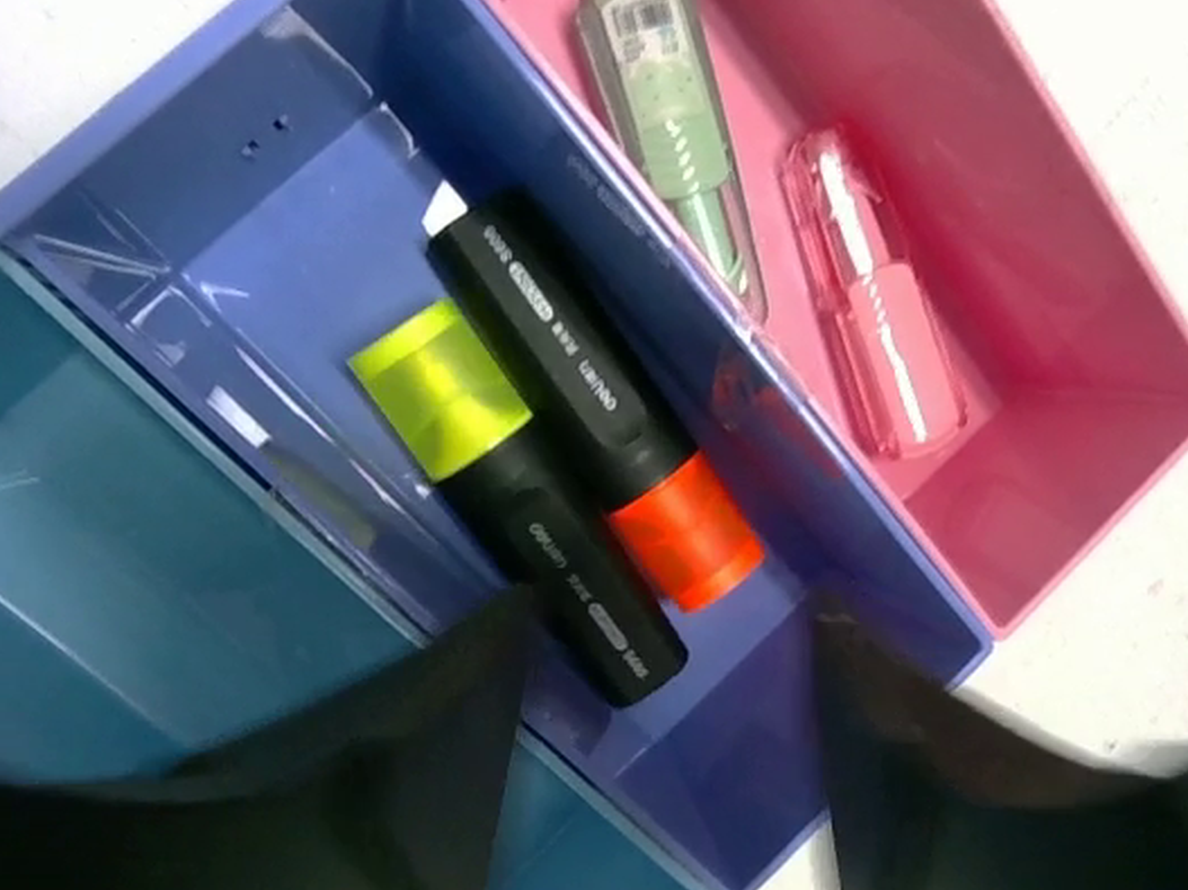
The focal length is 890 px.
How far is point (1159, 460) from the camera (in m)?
0.184
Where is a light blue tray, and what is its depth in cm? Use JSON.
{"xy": [174, 609], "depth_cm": 19.7}
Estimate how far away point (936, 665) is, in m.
0.183
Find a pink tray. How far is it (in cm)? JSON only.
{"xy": [1053, 294], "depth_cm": 21.0}
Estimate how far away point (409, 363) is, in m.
0.189
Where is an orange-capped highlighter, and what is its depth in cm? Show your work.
Pixel: (670, 519)
Edges: (537, 421), (629, 360)
Apparent size = √((629 − 537)² + (421 − 360)²) = 110 px
True size ≈ 2.5 cm
Distance = focal length × true size / apparent size = 890 × 2.5 / 110 = 20.2 cm
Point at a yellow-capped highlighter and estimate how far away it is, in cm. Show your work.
Pixel: (445, 395)
Edges: (397, 328), (651, 689)
Apparent size = √((651 − 397)² + (689 − 328)²) = 441 px
True size ≈ 10.3 cm
Distance = focal length × true size / apparent size = 890 × 10.3 / 441 = 20.8 cm
